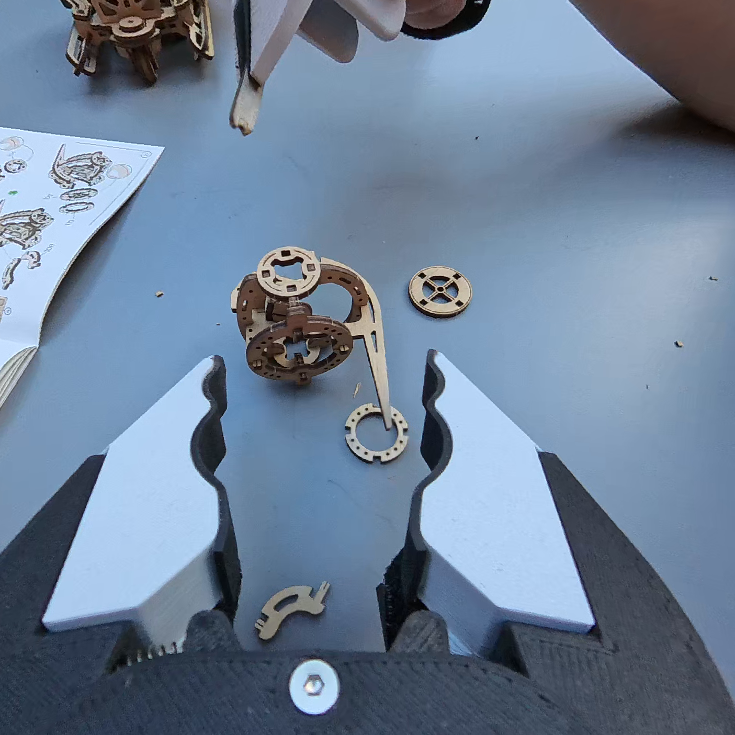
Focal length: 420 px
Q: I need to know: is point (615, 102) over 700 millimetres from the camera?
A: nope
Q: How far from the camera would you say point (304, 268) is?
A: Roughly 146 millimetres.
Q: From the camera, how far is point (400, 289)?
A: I'd estimate 214 millimetres.
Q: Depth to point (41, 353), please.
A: 183 millimetres from the camera.
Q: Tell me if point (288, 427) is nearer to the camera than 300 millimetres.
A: yep
